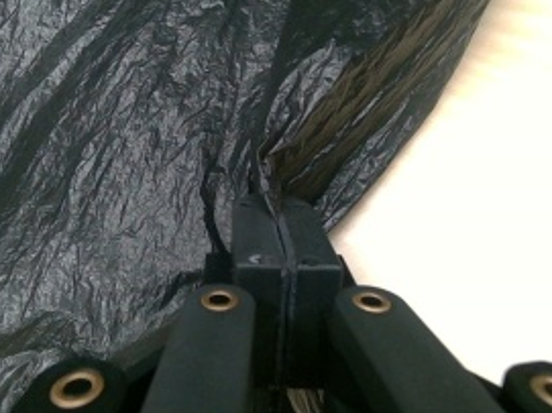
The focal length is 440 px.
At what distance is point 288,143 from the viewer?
0.334 ft

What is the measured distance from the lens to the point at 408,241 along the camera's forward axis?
0.12 m

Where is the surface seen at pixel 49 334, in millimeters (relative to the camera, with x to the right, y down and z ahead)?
(-51, 29, 94)

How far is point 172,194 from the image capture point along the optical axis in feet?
0.36

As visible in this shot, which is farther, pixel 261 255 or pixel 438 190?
pixel 438 190

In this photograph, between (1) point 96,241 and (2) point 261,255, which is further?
(1) point 96,241

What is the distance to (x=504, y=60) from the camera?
0.15 meters

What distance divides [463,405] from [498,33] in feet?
0.46

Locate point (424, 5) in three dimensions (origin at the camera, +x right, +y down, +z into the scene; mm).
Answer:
(36, -49, 112)

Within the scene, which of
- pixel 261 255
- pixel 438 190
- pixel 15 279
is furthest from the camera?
pixel 438 190

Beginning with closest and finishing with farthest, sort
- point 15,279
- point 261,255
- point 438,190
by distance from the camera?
point 261,255
point 15,279
point 438,190

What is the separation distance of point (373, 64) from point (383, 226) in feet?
0.13

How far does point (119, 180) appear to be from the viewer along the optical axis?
0.11m

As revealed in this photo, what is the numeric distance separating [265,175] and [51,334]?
0.197ft

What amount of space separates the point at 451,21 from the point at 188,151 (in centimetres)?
8.0

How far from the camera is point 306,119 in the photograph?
102mm

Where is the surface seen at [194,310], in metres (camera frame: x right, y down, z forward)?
(-0.013, 0.016, 0.069)

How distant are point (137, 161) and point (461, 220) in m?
0.09

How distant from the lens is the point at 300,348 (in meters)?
0.08

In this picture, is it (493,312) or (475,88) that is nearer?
(493,312)

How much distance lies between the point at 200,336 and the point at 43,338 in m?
0.05

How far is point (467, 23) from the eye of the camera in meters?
0.13

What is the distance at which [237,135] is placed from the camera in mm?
112
